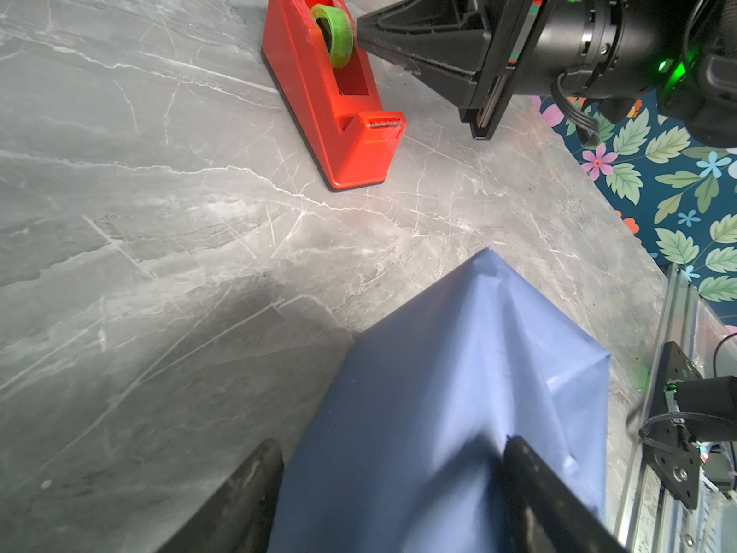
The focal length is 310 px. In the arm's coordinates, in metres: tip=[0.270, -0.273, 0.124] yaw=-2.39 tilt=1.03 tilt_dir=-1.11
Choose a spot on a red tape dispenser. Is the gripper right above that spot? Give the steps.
Red tape dispenser: at (321, 70)
Where the gripper would land: (391, 457)
Gap right in the image ≈ -0.035 m
Gap up in the image ≈ 0.244 m
Image right, in the arm's axes = (cos(yaw), sin(yaw)) = (cos(-2.39), sin(-2.39)) = (-0.731, -0.683)
Image up, in the arm's axes = (-sin(yaw), cos(yaw)) = (0.683, -0.731)
Move = gap right × image right + gap up × image up = -0.035 × (-0.731, -0.683) + 0.244 × (0.683, -0.731) = (0.192, -0.154) m
New position = tip + move = (0.270, -0.273) + (0.192, -0.154) = (0.462, -0.427) m
Distance to move = √(0.192² + (-0.154)²) = 0.246 m
Lined up (within 0.02 m)? 0.246 ≥ 0.02, so no
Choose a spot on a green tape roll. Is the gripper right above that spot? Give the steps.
Green tape roll: at (333, 21)
Where the gripper would land: (391, 457)
Gap right in the image ≈ -0.033 m
Gap up in the image ≈ 0.276 m
Image right, in the arm's axes = (cos(yaw), sin(yaw)) = (cos(-2.39), sin(-2.39)) = (-0.731, -0.683)
Image up, in the arm's axes = (-sin(yaw), cos(yaw)) = (0.683, -0.731)
Move = gap right × image right + gap up × image up = -0.033 × (-0.731, -0.683) + 0.276 × (0.683, -0.731) = (0.213, -0.179) m
New position = tip + move = (0.270, -0.273) + (0.213, -0.179) = (0.483, -0.452) m
Distance to move = √(0.213² + (-0.179)²) = 0.278 m
Lined up (within 0.02 m)? 0.278 ≥ 0.02, so no
